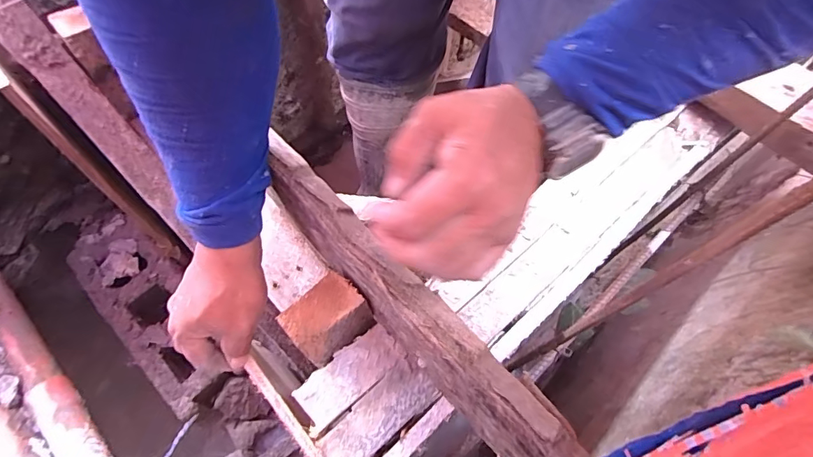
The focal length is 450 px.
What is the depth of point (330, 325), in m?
0.367
